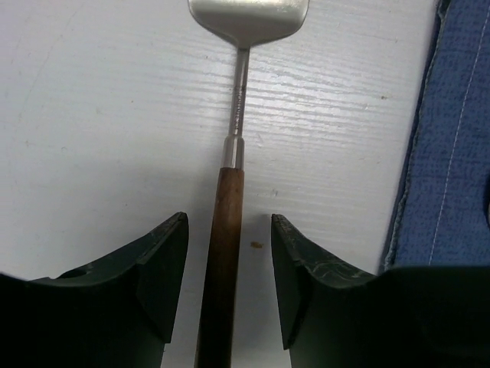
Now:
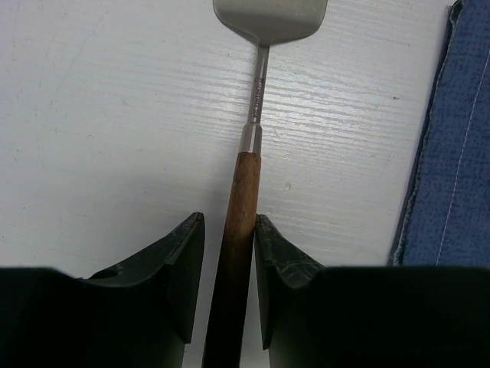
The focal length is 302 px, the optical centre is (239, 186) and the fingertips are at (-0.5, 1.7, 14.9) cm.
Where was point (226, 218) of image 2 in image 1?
[212, 230]
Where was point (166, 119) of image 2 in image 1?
[144, 127]
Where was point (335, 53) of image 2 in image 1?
[320, 51]
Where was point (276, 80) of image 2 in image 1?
[259, 83]
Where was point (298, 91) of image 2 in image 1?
[282, 93]
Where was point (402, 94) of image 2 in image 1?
[390, 93]
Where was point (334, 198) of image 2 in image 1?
[323, 203]
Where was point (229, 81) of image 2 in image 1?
[209, 85]
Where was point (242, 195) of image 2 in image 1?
[225, 213]
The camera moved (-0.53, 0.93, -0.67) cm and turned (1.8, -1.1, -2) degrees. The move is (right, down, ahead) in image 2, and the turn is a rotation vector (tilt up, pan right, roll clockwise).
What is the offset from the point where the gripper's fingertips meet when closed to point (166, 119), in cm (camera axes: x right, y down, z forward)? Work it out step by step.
Same point in image 1: (144, 127)
Lens distortion: small
Without the rotation = (144, 127) rotated by (-1.8, 1.1, 2) degrees = (153, 134)
Shift in y = 134 − 119 = 15 px
Pixels from centre = 134 − 186 = -52 px
Depth = (focal length × move down − pixels from centre × move ahead) / shift = (302 × 0.93 − (-52) × (-0.67)) / 15 = (280.86 − 34.84) / 15 = 246.02 / 15 = 16.4 cm
Right of the camera = (x − centre x) × depth / focal length = (166 − 239) × 16.4 / 302 = -4.0 cm
Down from the camera = (y − centre y) × depth / focal length = (119 − 186) × 16.4 / 302 = -3.6 cm
From the fingertips = (right, down, depth) − fingertips = (-4.0, -3.6, 16.4) − (-0.5, 1.7, 14.9) = (-3.5, -5.3, 1.5) cm
Would closing now pinch that exact spot? no
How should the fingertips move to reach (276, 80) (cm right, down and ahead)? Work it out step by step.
Same point in image 1: (259, 83)
Lens distortion: small
Without the rotation = (259, 83) rotated by (-1.8, 1.1, 2) degrees = (268, 94)
Shift in y = 94 − 80 = 14 px
Pixels from centre = 94 − 186 = -92 px
Depth = (focal length × move down − pixels from centre × move ahead) / shift = (302 × 0.93 − (-92) × (-0.67)) / 14 = (280.86 − 61.64) / 14 = 219.22 / 14 = 15.7 cm
Right of the camera = (x − centre x) × depth / focal length = (276 − 239) × 15.7 / 302 = 1.9 cm
Down from the camera = (y − centre y) × depth / focal length = (80 − 186) × 15.7 / 302 = -5.5 cm
From the fingertips = (right, down, depth) − fingertips = (1.9, -5.5, 15.7) − (-0.5, 1.7, 14.9) = (2.4, -7.2, 0.8) cm
Would closing now pinch that exact spot? no
